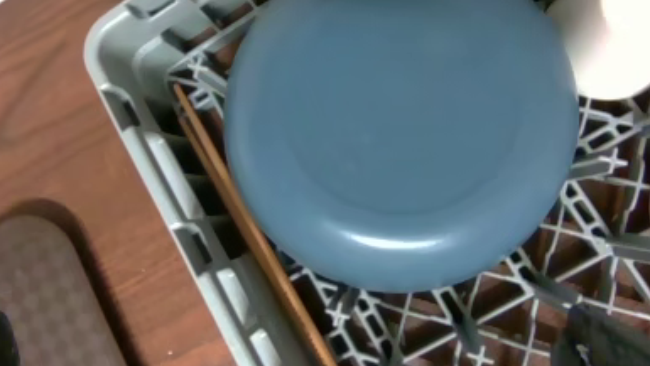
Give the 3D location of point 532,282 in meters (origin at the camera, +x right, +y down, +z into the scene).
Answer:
(0.127, 0.061, 0.355)

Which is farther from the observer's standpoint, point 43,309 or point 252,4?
point 43,309

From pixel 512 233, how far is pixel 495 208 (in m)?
0.019

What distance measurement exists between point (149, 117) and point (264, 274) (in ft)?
0.421

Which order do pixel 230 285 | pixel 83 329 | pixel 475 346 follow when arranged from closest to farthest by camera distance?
pixel 230 285 < pixel 475 346 < pixel 83 329

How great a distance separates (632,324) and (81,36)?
0.441 meters

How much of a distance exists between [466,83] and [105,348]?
31.9 cm

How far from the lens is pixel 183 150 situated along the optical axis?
371 mm

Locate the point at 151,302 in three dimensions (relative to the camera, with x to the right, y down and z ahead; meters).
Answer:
(-0.131, 0.090, 0.406)

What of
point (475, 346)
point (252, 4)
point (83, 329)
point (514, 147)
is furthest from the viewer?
point (83, 329)

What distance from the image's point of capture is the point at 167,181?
0.317 metres

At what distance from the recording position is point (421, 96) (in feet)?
0.897

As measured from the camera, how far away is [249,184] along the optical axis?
0.972 feet

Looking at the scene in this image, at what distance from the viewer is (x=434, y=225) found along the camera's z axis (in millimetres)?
275

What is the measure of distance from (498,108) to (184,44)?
0.227 meters

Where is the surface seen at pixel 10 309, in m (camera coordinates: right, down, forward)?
(-0.249, 0.101, 0.417)

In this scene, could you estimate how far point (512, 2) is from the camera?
0.277 metres

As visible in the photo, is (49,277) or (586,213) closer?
(586,213)

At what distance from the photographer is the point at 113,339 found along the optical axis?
1.325 ft

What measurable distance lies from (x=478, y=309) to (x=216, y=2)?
10.39 inches

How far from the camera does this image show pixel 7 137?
42.9cm

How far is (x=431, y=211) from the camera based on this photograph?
0.273 metres

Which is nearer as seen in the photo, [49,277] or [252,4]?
[252,4]
